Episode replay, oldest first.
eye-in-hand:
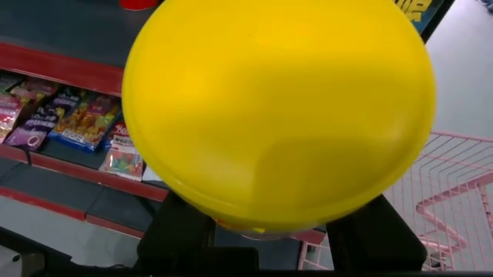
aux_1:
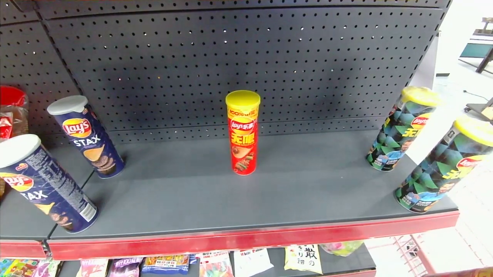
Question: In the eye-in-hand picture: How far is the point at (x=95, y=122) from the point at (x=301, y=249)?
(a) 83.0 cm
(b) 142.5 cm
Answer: (a)

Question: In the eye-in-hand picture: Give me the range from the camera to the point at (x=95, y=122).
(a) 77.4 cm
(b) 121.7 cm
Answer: (a)

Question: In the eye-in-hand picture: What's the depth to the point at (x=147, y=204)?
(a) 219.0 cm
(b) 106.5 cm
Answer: (b)

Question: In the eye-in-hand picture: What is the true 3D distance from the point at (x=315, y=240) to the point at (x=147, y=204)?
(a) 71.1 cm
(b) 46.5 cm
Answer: (a)

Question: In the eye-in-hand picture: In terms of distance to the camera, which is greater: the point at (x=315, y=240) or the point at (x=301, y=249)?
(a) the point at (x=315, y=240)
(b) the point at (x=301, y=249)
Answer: (b)

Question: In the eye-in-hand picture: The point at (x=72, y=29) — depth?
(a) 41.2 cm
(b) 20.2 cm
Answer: (a)

